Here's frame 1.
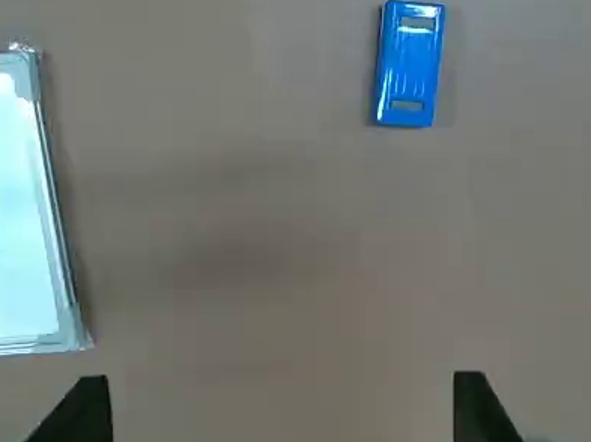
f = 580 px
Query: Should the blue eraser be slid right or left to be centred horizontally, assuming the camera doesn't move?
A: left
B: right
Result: A
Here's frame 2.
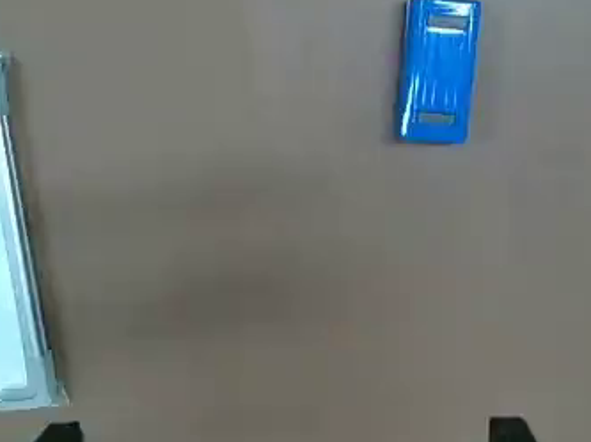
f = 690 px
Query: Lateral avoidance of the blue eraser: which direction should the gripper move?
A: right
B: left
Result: B
